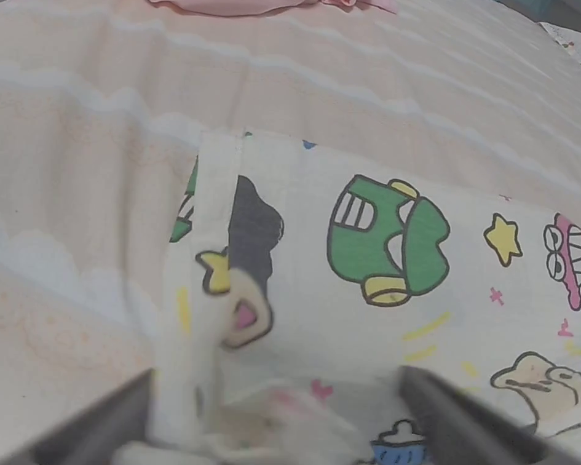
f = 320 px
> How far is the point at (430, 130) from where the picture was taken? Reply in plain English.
I'd say 17.8 cm.
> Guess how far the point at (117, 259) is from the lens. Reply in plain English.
Somewhere near 8.9 cm.
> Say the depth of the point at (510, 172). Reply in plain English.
About 18.2 cm.
